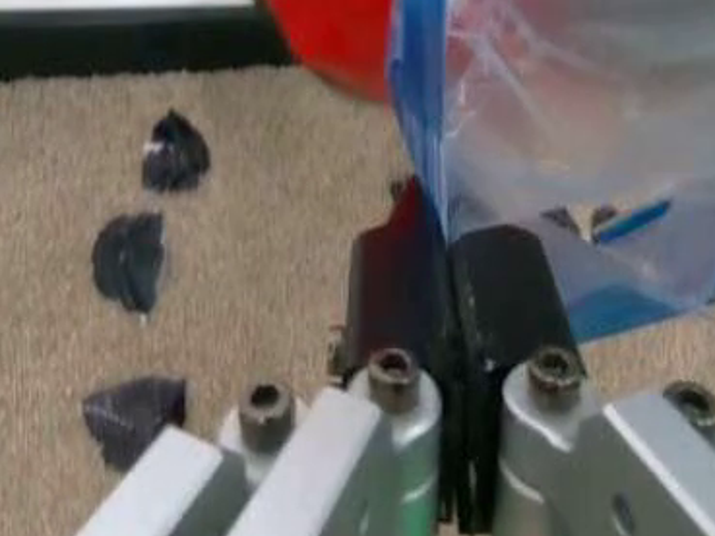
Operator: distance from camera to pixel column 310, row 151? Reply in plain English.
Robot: I'd say 20.8 inches.
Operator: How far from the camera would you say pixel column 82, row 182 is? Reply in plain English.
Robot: Somewhere near 18.5 inches.
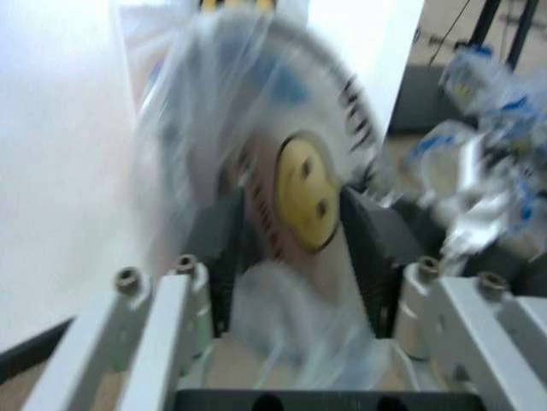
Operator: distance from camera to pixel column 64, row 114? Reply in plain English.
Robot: I'd say 13.6 inches.
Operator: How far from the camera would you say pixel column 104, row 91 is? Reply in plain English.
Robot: Somewhere near 14.1 inches.
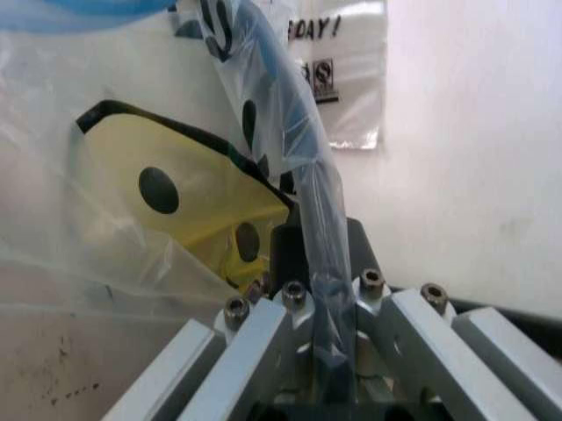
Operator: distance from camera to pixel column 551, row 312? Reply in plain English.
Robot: I'd say 15.1 inches.
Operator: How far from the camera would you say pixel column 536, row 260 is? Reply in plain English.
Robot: Somewhere near 14.3 inches.
